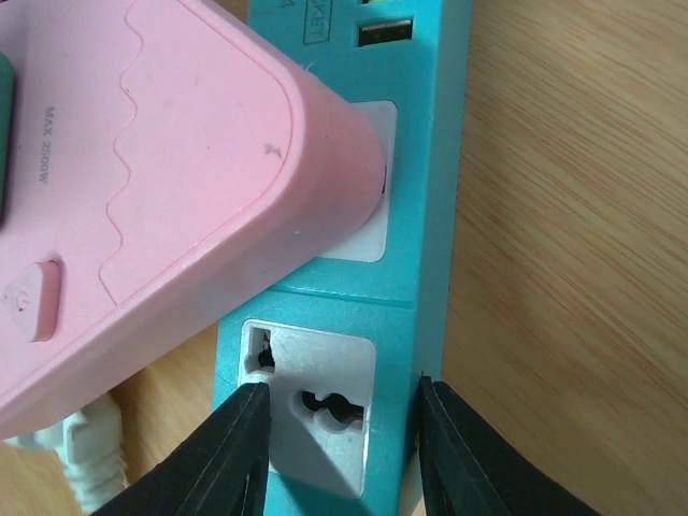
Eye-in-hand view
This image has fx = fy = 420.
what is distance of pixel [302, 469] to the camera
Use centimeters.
8.6 centimeters
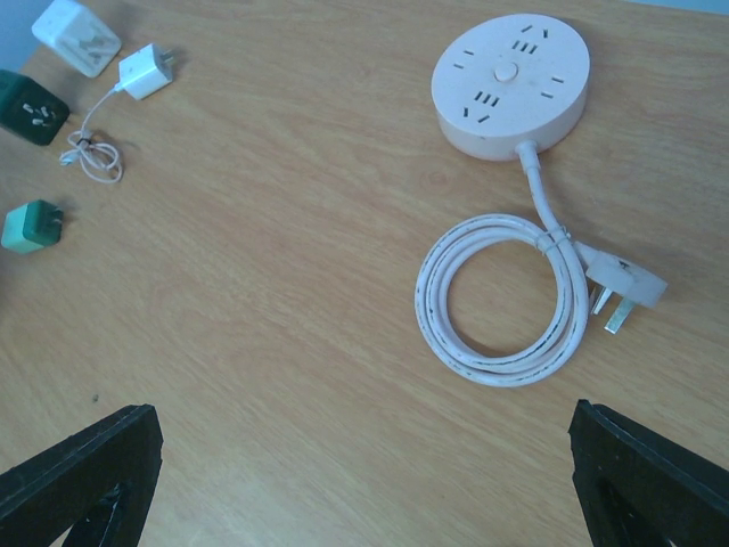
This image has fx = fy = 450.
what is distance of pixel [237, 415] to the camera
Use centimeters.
30.7 centimeters
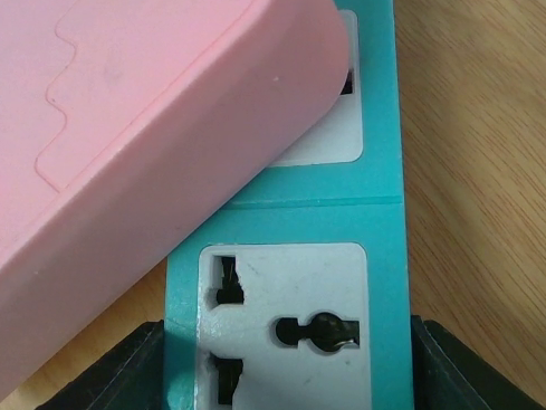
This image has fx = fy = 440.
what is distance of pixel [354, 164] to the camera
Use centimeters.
8.4 centimeters
